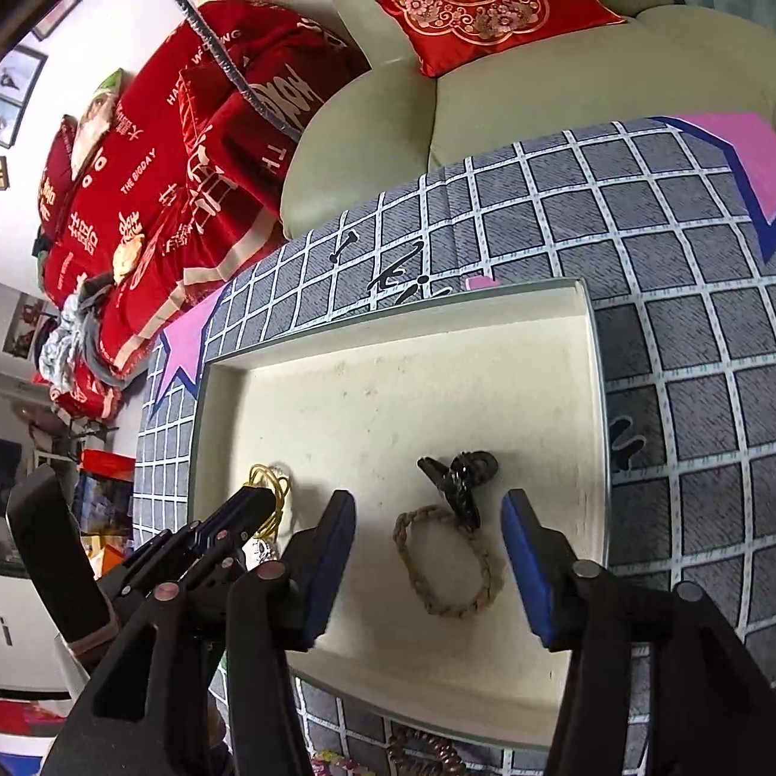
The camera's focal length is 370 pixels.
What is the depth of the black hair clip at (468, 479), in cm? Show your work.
True size: about 3.0 cm
Edges: (444, 497), (495, 459)
Apparent size = sqrt((495 - 444)^2 + (497 - 459)^2) = 64 px
Distance from the camera = focal length * true size / apparent size = 370 * 3.0 / 64 = 17.3 cm
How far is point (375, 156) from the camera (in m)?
0.40
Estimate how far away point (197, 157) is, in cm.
48.2
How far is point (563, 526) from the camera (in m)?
0.15
